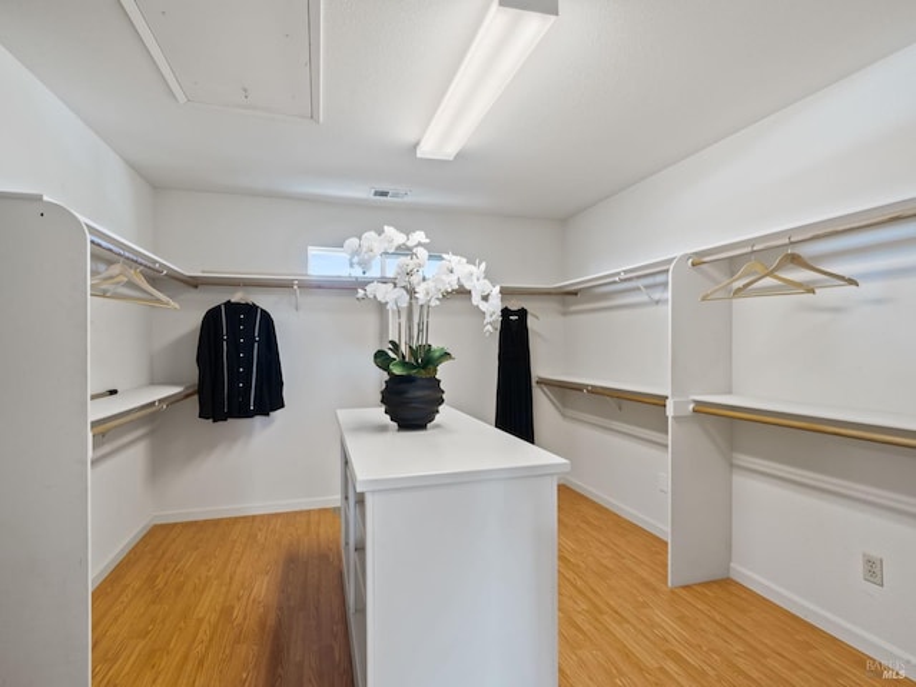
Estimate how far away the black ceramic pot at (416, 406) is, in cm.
190.2
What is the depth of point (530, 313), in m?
4.301
